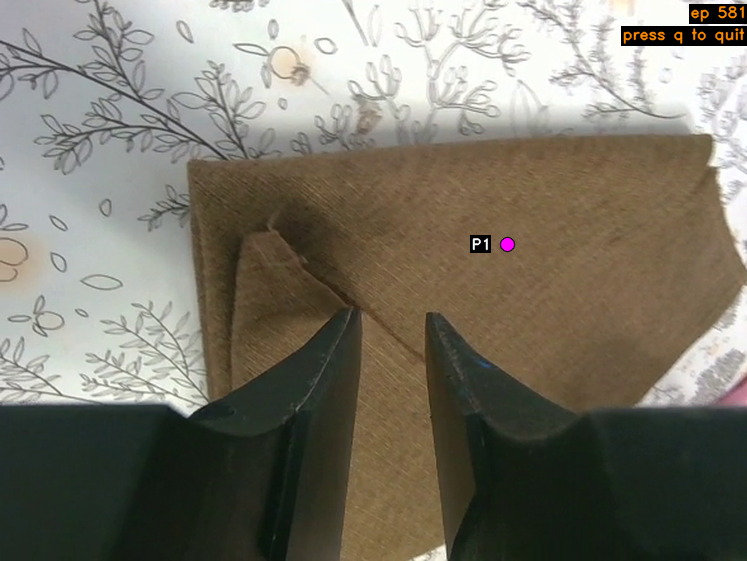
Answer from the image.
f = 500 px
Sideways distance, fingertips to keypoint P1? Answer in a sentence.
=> The TCP must translate sideways to align with keypoint P1, by 0.047 m right.
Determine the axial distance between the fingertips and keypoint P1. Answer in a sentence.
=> Moving straight along its axis, the tool tip reaches the level of keypoint P1 after 0.056 m.
